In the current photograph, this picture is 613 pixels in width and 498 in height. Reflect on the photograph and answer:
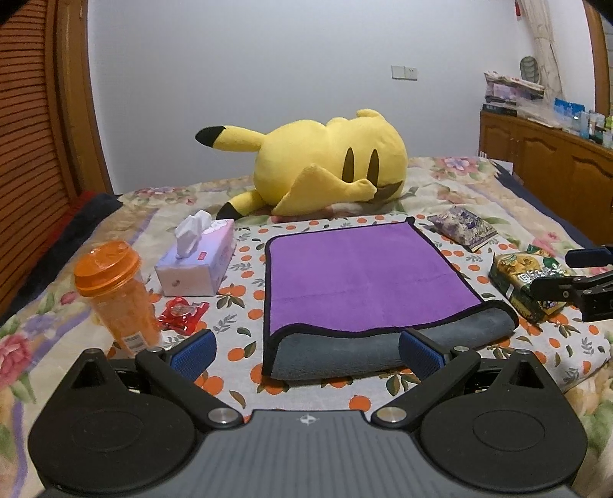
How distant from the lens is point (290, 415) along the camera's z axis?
61mm

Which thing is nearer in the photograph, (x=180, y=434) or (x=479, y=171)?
(x=180, y=434)

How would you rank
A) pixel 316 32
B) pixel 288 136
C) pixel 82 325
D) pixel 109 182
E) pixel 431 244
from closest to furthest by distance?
pixel 82 325
pixel 431 244
pixel 288 136
pixel 316 32
pixel 109 182

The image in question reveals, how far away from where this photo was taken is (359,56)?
4.448ft

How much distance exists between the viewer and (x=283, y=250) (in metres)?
0.501

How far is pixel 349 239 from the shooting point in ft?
1.721

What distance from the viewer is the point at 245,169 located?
1688mm

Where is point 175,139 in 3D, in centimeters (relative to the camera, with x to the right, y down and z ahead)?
(-84.0, -78.9, 152.1)

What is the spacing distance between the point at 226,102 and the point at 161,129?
0.450 m

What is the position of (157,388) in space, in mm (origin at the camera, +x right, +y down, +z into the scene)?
(-47, 38, 73)

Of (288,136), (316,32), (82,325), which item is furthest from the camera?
(316,32)

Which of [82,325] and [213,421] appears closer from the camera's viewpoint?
[213,421]

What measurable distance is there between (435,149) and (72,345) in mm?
2063

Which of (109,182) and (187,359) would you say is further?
(109,182)

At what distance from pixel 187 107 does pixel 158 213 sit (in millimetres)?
1096

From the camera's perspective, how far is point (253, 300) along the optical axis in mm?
396

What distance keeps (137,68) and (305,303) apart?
6.110ft

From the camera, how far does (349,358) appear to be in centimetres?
27.6

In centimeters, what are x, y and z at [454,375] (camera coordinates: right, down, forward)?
(4.5, 3.4, 7.6)

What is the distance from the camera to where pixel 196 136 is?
609 millimetres

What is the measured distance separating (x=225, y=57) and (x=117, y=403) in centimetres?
181.0

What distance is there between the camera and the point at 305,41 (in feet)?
4.218

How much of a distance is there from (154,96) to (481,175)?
5.924 feet
